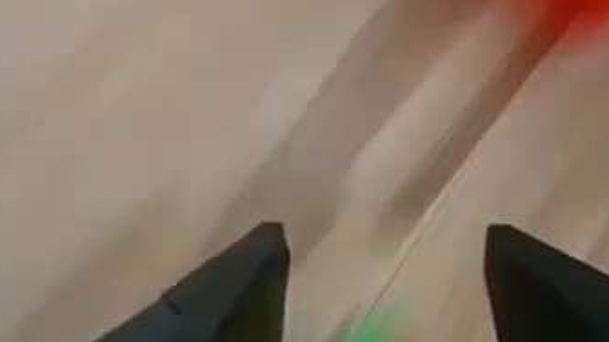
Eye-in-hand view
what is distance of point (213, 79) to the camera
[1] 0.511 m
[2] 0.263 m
2
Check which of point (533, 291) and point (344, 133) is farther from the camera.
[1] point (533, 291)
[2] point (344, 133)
2
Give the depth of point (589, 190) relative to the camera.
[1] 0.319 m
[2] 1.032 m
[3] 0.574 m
1
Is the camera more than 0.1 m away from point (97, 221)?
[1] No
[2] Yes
2
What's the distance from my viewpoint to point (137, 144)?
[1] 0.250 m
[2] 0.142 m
1
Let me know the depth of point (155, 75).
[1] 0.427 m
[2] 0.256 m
2
